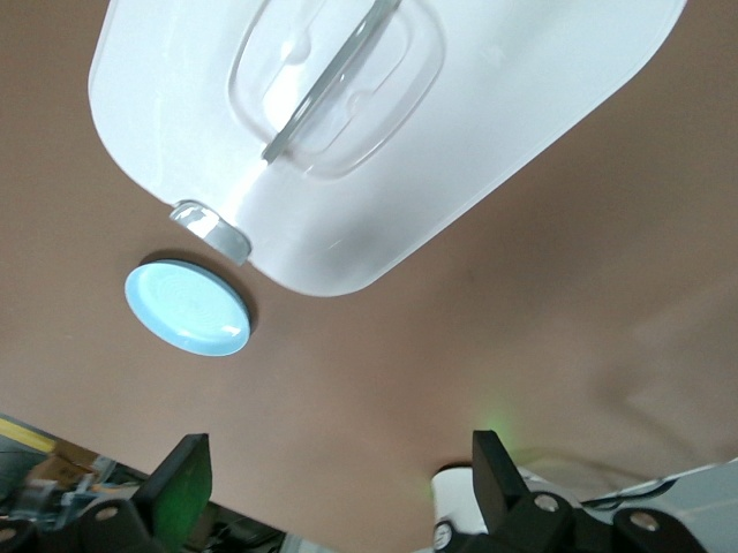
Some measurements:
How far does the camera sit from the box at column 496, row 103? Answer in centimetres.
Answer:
The box at column 496, row 103 sits about 24.8 cm away.
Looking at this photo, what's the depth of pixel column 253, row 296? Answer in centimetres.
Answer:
Roughly 61.9 cm.
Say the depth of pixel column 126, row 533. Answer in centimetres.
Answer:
Roughly 9.7 cm.
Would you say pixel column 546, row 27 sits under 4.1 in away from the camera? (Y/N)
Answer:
N
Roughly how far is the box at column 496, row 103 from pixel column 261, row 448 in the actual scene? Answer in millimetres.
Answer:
The distance is about 864 mm.
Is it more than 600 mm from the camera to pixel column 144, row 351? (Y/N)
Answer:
Y
